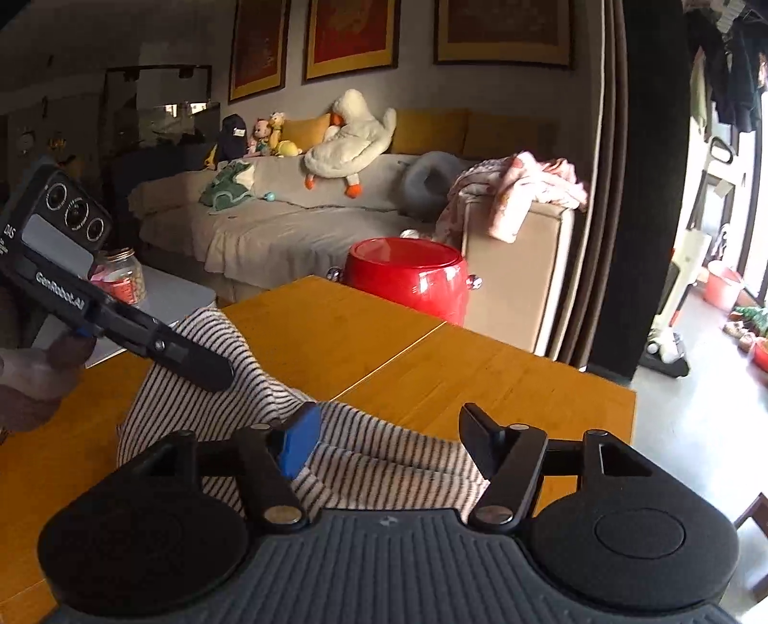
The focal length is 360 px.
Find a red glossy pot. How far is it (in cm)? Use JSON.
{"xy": [425, 276], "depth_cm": 60.6}
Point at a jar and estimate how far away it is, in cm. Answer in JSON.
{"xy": [118, 276], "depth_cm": 73.6}
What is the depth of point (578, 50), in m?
1.04
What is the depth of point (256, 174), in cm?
207.9
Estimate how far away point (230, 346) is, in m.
0.20
